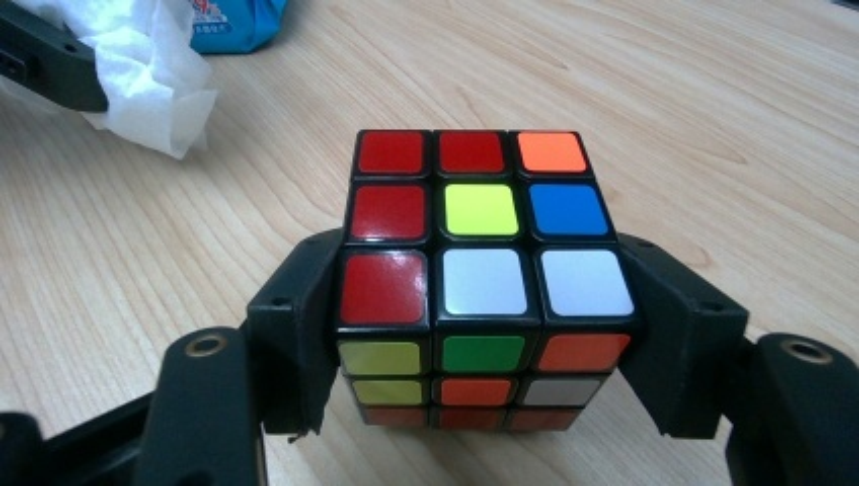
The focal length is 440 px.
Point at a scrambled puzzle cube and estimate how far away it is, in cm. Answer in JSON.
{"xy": [477, 274], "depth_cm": 7.4}
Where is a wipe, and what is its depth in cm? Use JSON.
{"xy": [142, 61], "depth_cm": 14.6}
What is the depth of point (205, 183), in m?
0.18
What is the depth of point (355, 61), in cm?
24.0
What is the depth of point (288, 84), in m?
0.23
